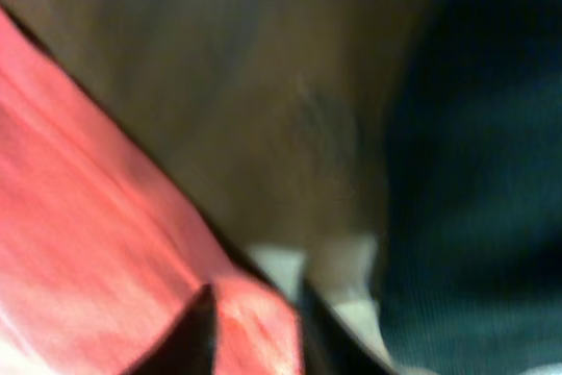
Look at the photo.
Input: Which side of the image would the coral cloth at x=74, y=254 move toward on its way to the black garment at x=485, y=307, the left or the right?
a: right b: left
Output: a
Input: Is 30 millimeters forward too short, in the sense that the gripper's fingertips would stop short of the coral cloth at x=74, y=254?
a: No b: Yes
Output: a
